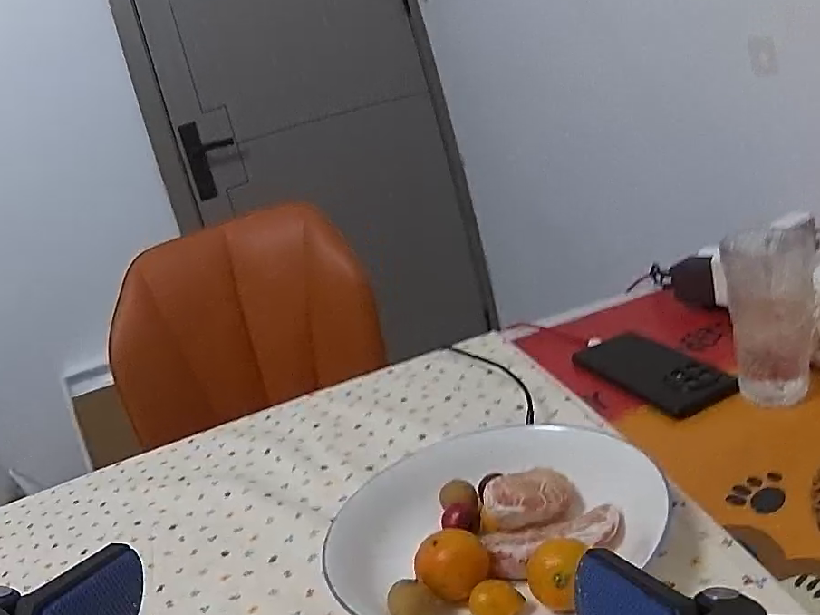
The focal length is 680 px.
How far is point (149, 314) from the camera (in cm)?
116.3
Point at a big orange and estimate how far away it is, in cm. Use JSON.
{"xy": [449, 561], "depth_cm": 36.4}
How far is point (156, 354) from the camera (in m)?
1.16
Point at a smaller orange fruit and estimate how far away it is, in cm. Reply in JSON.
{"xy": [554, 558], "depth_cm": 33.5}
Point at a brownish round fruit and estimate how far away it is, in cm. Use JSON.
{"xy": [414, 603], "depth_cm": 35.5}
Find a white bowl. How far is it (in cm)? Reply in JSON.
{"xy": [373, 537], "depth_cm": 43.2}
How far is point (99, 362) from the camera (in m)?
2.04
